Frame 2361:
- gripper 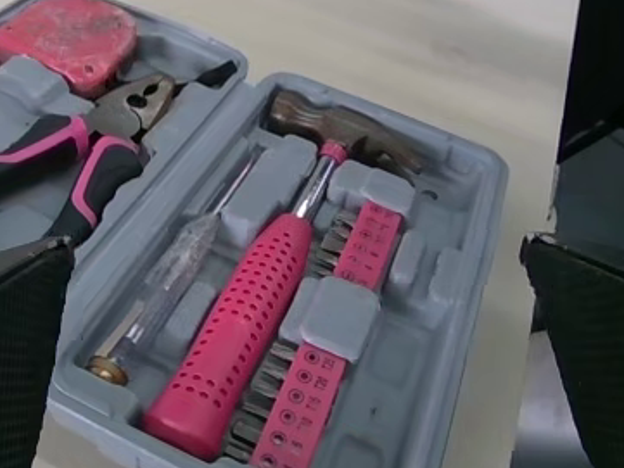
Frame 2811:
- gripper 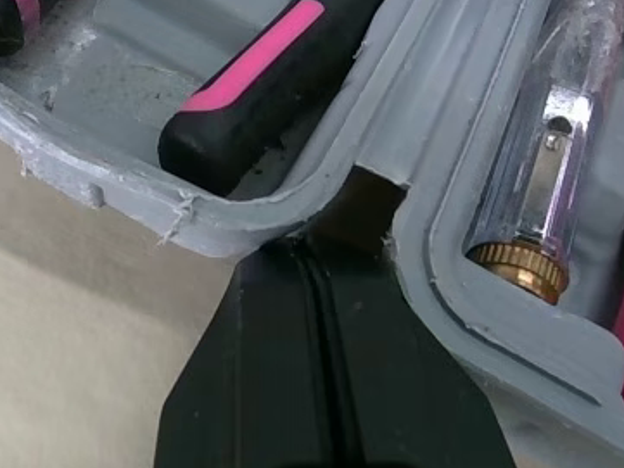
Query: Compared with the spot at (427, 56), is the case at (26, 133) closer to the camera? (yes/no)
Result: Yes
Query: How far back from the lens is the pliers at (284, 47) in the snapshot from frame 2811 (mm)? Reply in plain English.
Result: Looking through the camera, the pliers at (284, 47) in the snapshot from frame 2811 is about 94 millimetres away.
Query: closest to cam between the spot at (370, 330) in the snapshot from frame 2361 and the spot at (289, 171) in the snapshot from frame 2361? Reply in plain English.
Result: Between the spot at (370, 330) in the snapshot from frame 2361 and the spot at (289, 171) in the snapshot from frame 2361, the one more in the foreground is the spot at (370, 330) in the snapshot from frame 2361.
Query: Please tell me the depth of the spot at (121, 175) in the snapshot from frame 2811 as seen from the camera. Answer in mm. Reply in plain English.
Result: The spot at (121, 175) in the snapshot from frame 2811 is at a depth of 80 millimetres.
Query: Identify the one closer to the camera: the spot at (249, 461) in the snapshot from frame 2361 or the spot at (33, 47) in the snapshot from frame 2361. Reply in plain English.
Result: Of the spot at (249, 461) in the snapshot from frame 2361 and the spot at (33, 47) in the snapshot from frame 2361, the camera is closer to the spot at (249, 461) in the snapshot from frame 2361.
